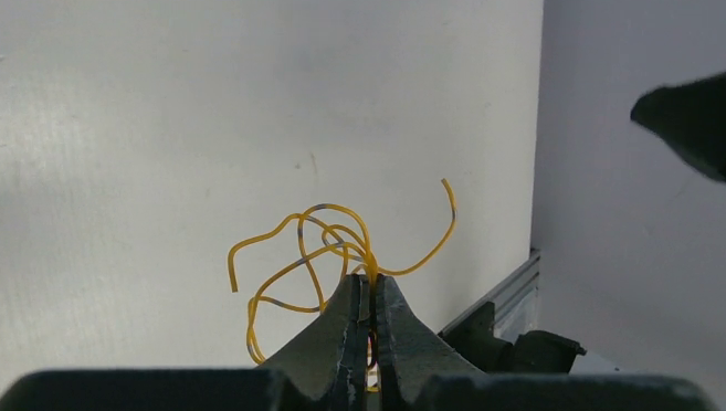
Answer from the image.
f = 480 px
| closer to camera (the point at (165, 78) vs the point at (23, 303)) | point at (23, 303) |
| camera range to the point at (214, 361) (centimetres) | 32.4 |
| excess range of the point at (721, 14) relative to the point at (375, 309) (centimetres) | 49.5 |
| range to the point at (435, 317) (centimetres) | 56.0 |
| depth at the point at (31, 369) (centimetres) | 23.9 |
